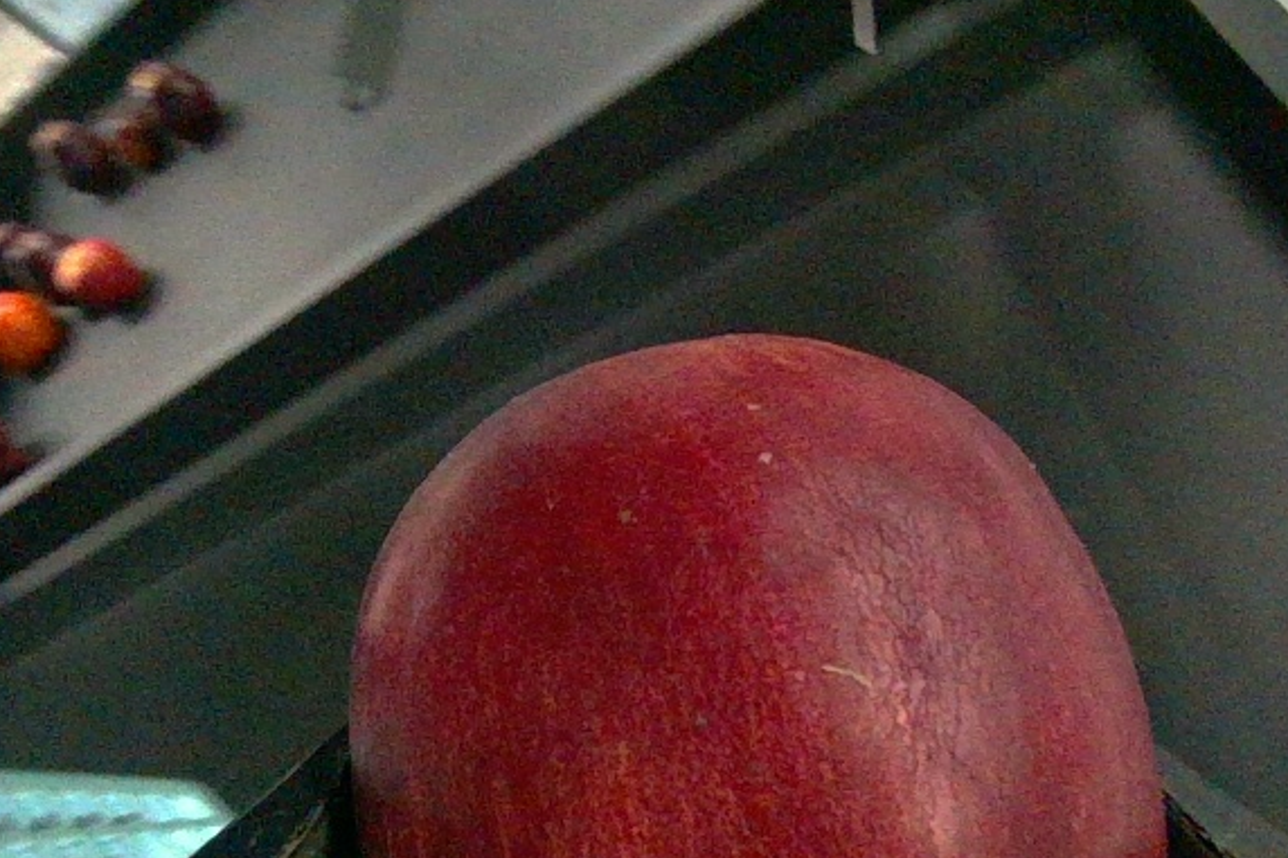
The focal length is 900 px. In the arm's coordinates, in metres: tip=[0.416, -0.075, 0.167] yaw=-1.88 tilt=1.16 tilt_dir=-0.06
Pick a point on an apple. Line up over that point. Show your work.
Apple: pixel (755, 690)
Going straight down, the gripper lands at: (734, 741)
Offset right in the image ≈ 0.018 m
Offset up in the image ≈ -0.011 m, after correcting for the viewing angle (in raw pixels, the point is above the landing spot)
Image right, in the arm's axes = (cos(yaw), sin(yaw)) = (cos(-1.88), sin(-1.88)) = (-0.304, -0.953)
Image up, in the arm's axes = (-sin(yaw), cos(yaw)) = (0.953, -0.304)
Move = offset right · image right + offset up · image up = 0.018 · (-0.304, -0.953) + (-0.011) · (0.953, -0.304) = (-0.016, -0.014) m
Goal = tip + move = (0.416, -0.075) + (-0.016, -0.014) = (0.400, -0.089) m
Length of the move = √((-0.016)² + (-0.014)²) = 0.021 m
Lined up before moving (within 0.02 m)? 0.021 ≥ 0.02, so no
